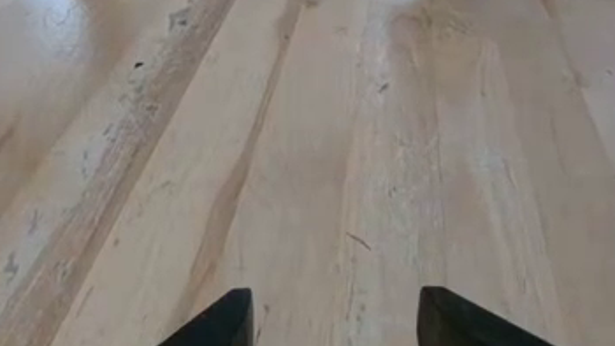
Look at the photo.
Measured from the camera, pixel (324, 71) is 35.2 centimeters away.
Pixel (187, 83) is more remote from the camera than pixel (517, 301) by 9.1 centimeters.
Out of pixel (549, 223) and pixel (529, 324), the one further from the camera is pixel (549, 223).
